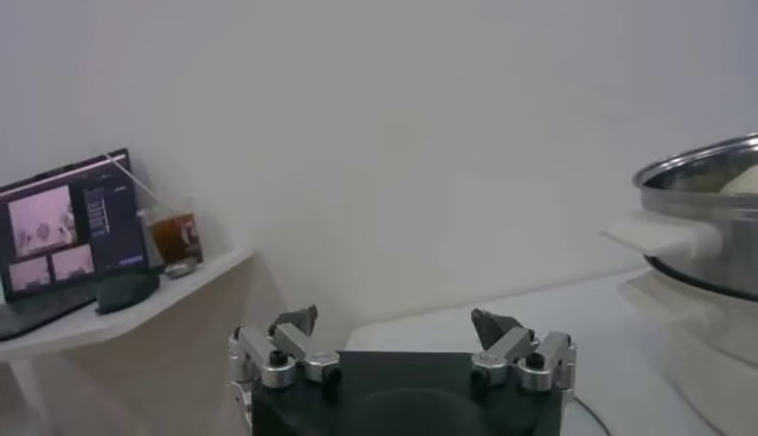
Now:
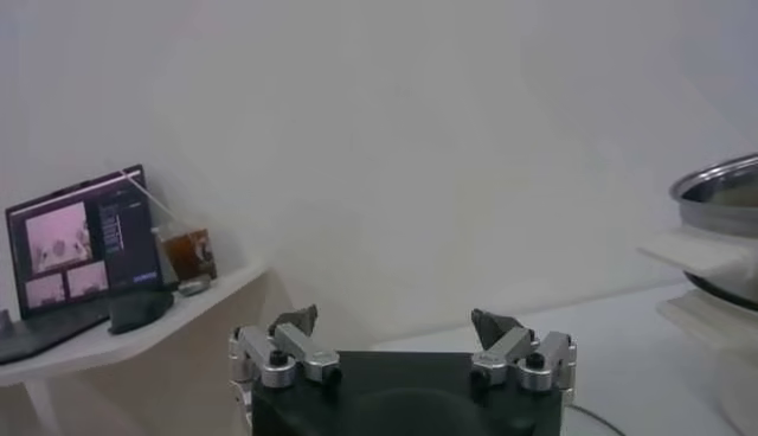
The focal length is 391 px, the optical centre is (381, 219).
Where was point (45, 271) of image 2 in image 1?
[29, 255]
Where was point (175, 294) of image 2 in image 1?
[162, 276]
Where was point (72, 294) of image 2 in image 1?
[58, 277]
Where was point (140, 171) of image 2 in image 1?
[125, 154]
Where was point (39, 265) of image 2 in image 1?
[23, 249]
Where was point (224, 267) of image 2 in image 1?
[210, 250]
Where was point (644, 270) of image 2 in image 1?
[617, 256]
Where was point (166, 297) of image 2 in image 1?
[152, 280]
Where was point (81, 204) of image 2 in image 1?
[65, 187]
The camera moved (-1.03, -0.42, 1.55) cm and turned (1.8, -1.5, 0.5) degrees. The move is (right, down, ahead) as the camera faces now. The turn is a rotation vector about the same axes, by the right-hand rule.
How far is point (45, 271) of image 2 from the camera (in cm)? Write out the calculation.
In image 1: (29, 255)
Lens distortion: small
Corrected for the turn = (29, 255) rotated by (-1.8, 1.5, -0.5) degrees = (46, 269)
Disparity in y = 269 - 271 = -2 px, too small to triangulate
Estimated depth ≈ 83.1 cm
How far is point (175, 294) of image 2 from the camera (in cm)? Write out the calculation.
In image 1: (162, 276)
Lens distortion: small
Corrected for the turn = (162, 276) rotated by (-1.8, 1.5, -0.5) degrees = (175, 290)
Disparity in y = 290 - 294 = -4 px, too small to triangulate
Estimated depth ≈ 65.6 cm
